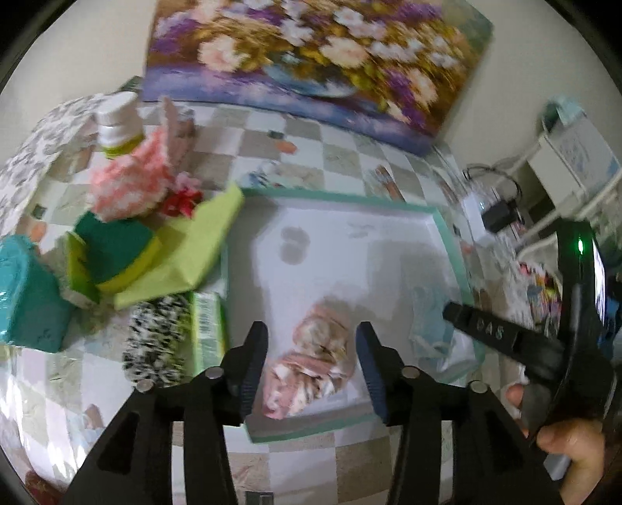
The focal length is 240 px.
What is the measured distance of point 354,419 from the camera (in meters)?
0.17

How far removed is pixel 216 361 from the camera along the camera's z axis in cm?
14.2

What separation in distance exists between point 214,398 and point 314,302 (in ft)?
0.54

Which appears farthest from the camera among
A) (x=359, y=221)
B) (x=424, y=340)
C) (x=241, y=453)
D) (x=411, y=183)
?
(x=411, y=183)

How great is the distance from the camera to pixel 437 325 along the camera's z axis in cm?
24.1

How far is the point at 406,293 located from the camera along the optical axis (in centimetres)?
26.7

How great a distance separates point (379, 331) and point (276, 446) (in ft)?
0.50

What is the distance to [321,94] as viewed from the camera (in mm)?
336

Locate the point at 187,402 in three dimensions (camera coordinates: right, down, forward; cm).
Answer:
(-3.9, 4.3, 6.0)

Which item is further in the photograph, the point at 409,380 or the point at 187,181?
the point at 187,181

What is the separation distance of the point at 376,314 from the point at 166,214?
246 millimetres

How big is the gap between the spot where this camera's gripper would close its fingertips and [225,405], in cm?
7.1

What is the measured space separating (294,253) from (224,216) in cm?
8.2

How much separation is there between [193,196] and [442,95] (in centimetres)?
47.1

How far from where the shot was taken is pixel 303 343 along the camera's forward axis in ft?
0.62

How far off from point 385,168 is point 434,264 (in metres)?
0.18

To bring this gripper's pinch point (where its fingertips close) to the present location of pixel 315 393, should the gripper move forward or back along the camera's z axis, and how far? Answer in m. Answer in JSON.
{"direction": "forward", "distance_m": 0.040}

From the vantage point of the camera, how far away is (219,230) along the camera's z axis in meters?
0.19

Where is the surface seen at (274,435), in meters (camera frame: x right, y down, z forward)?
(-0.028, 0.134, 0.154)

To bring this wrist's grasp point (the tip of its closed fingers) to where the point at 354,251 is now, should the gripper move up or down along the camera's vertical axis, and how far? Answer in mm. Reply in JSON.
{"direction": "up", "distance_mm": 52}

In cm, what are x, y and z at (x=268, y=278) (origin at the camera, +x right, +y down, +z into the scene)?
(-3.9, 1.1, 22.4)

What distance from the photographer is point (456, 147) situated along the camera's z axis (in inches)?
19.37

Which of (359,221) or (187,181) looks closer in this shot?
(187,181)

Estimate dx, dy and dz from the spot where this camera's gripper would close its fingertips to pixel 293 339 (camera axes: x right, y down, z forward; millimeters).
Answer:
(-15, 30, 76)

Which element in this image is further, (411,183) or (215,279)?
(411,183)

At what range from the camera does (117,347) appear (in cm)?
15.4

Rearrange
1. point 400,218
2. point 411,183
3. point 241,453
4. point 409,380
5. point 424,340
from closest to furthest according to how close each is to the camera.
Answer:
point 409,380
point 241,453
point 424,340
point 400,218
point 411,183
